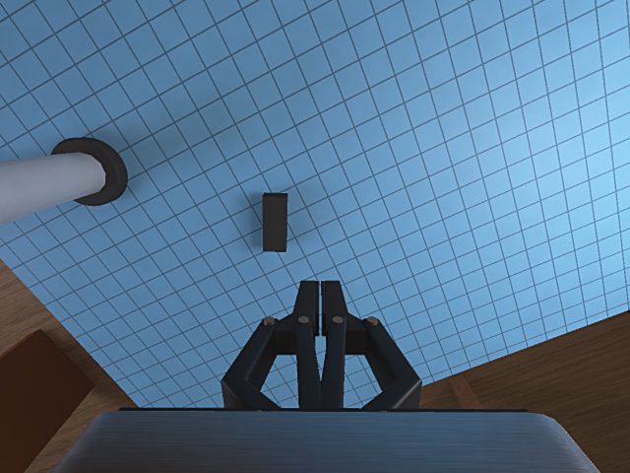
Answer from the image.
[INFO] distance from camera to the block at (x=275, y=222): 41 centimeters
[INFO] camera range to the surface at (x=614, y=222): 46 centimeters
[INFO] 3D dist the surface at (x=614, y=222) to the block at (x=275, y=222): 52 centimeters
